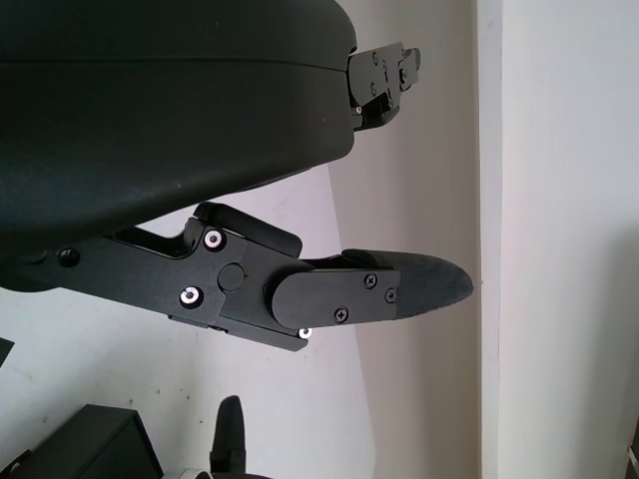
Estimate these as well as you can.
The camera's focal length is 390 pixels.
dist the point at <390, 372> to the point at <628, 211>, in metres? approx. 0.43 m
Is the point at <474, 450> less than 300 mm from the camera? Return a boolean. false
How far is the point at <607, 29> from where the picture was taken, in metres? approx. 0.39 m
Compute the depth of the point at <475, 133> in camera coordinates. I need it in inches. approx. 18 in
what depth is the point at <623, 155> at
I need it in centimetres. approx. 43 cm
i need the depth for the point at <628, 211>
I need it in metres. approx. 0.45 m
